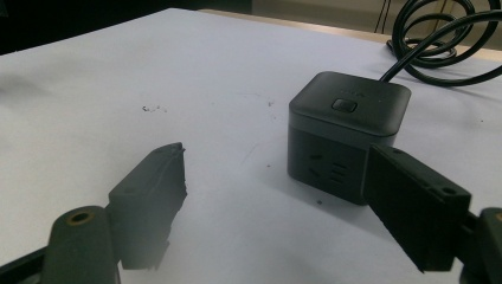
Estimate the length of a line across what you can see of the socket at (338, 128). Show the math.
Physical span ~ 7.7 cm
Opposite edges: (316, 187), (359, 77)
Apparent span = sqrt((359 - 316)**2 + (187 - 77)**2) = 118 px
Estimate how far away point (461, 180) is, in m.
0.172
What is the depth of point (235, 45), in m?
0.394
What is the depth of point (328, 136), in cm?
14.2
